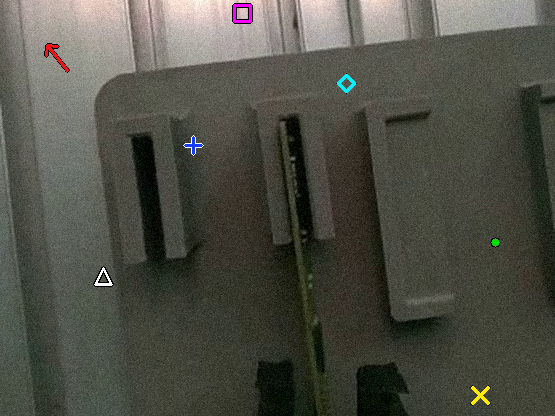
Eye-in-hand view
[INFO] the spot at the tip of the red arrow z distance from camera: 18 cm.
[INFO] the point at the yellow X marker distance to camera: 18 cm.
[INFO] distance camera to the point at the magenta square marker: 18 cm.
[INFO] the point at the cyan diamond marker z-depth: 17 cm.
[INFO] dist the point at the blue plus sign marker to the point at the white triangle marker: 5 cm.
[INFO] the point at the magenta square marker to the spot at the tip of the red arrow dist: 6 cm.
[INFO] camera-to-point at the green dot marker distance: 18 cm.
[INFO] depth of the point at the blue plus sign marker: 17 cm.
